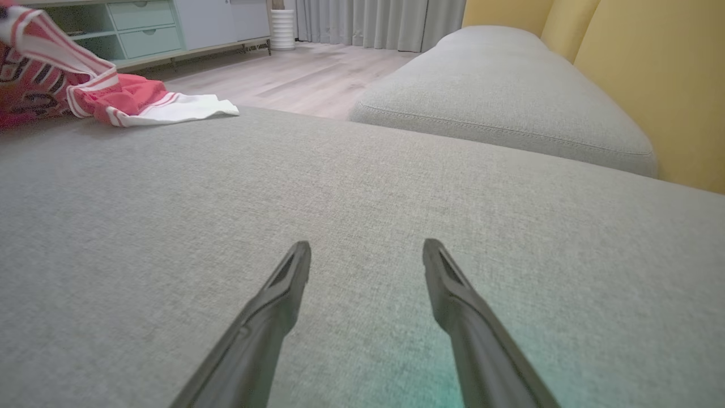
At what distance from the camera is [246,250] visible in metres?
0.156

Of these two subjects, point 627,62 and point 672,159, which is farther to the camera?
point 627,62

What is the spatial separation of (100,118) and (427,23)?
3609 mm

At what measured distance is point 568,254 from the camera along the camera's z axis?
15.8 cm

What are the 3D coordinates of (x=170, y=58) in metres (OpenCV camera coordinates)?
(-1.394, -1.221, 1.968)

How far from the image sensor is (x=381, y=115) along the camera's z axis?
530 mm

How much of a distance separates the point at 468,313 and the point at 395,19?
3881 millimetres

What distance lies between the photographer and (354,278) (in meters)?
0.142

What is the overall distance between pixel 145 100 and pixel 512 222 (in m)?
0.410

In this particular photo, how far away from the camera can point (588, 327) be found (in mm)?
124

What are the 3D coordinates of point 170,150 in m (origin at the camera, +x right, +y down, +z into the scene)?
(-0.173, -0.069, 0.249)

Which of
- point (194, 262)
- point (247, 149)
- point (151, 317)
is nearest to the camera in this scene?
point (151, 317)

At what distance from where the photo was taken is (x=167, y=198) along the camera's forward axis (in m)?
0.192

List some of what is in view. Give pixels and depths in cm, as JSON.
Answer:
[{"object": "mint cabinet", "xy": [130, 22], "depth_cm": 159.0}, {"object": "garment", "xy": [113, 96], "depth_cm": 29.7}]

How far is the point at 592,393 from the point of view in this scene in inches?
4.10

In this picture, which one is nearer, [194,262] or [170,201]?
[194,262]

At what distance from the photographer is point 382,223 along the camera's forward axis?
0.569 ft

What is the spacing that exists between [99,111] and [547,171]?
18.08 inches
